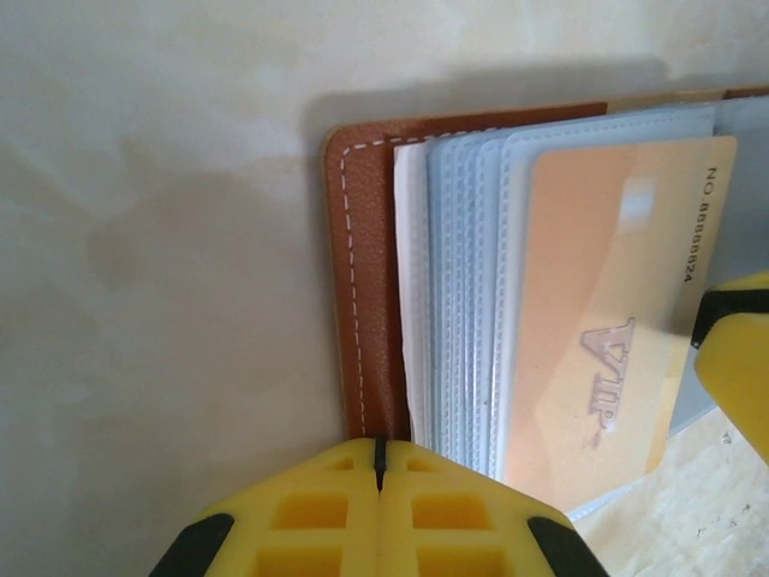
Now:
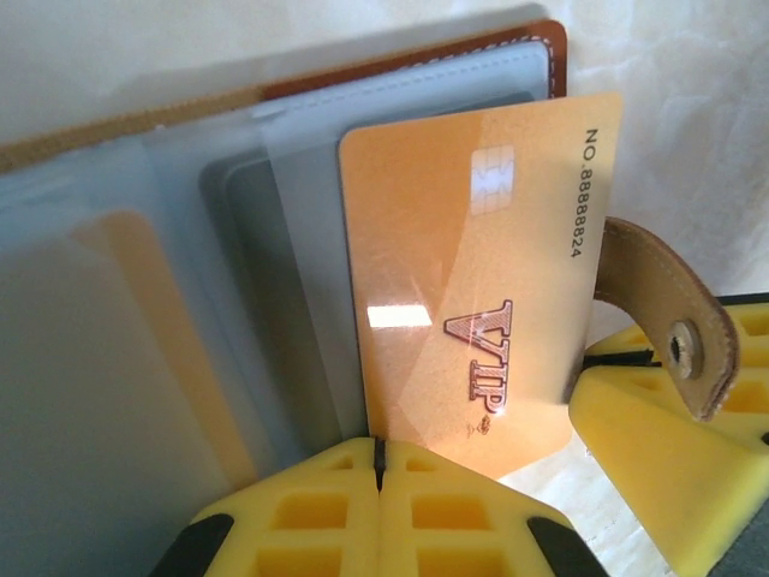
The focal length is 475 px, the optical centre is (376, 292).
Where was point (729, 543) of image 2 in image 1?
out of view
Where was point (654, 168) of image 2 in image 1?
out of view
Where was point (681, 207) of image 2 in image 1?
out of view
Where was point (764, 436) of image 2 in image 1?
out of view
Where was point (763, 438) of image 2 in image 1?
out of view
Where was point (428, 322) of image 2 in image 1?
moved
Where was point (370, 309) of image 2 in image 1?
moved
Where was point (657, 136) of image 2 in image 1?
out of view
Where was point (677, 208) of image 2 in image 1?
out of view
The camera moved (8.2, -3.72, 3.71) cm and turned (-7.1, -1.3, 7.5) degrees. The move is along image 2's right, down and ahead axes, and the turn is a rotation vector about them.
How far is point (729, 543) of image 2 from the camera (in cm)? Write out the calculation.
Match in image 1: out of view, so can't triangulate
Estimated depth: about 8.1 cm
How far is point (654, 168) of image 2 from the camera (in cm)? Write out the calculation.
Match in image 1: out of view, so can't triangulate
Estimated depth: about 12.0 cm
